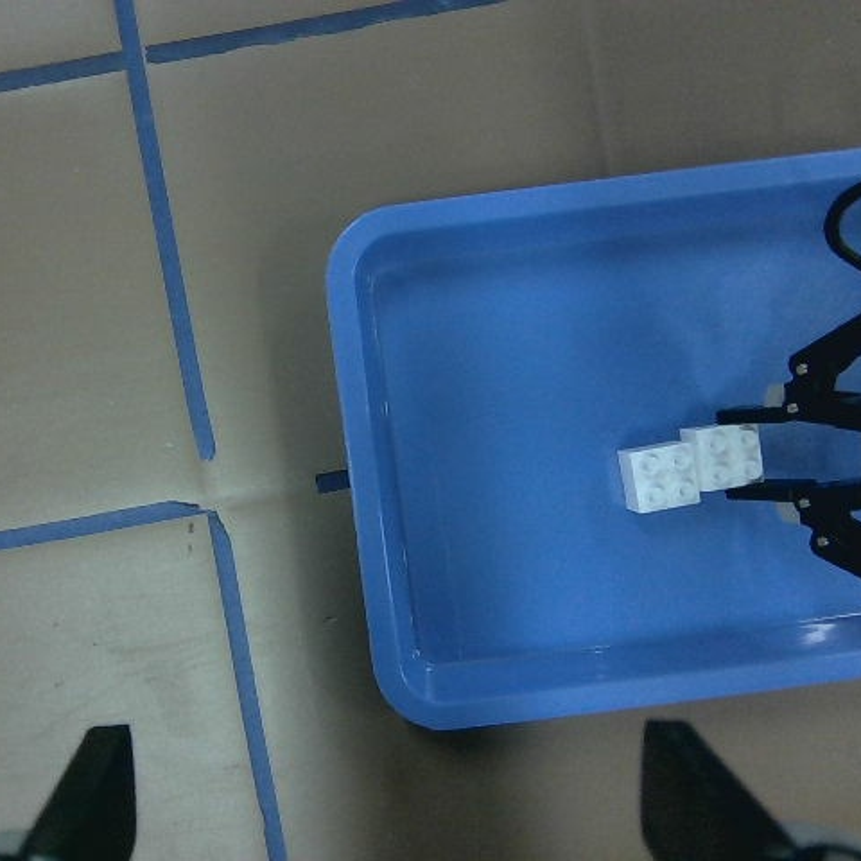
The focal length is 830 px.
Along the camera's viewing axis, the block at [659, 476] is 42.8cm out.
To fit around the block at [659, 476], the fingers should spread 3.7cm.
